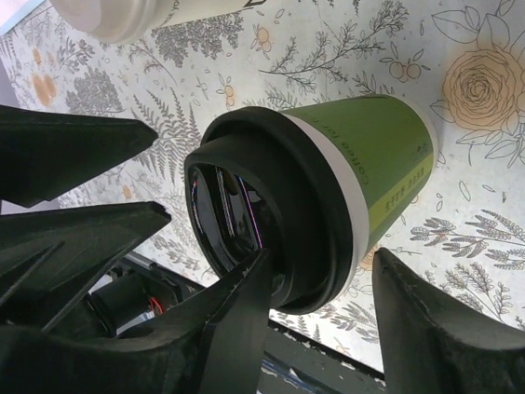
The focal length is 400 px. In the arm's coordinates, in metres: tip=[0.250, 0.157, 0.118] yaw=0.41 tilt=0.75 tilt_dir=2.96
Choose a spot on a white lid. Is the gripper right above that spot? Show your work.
White lid: pixel (107, 9)
Spot straight below the gripper: (321, 249)
Gap right in the picture ≈ -0.110 m
Gap up in the picture ≈ 0.080 m
Picture right, in the arm's axes = (cos(yaw), sin(yaw)) = (cos(0.41), sin(0.41)) = (0.917, 0.399)
Picture up, in the arm's axes = (-sin(yaw), cos(yaw)) = (-0.399, 0.917)
Move = gap right · picture right + gap up · picture up = -0.110 · (0.917, 0.399) + 0.080 · (-0.399, 0.917) = (-0.133, 0.029) m
Goal = tip + move = (0.250, 0.157) + (-0.133, 0.029) = (0.117, 0.186) m
Distance to move = √((-0.133)² + 0.029²) = 0.136 m
Lined up (within 0.02 m)? 0.136 ≥ 0.02, so no
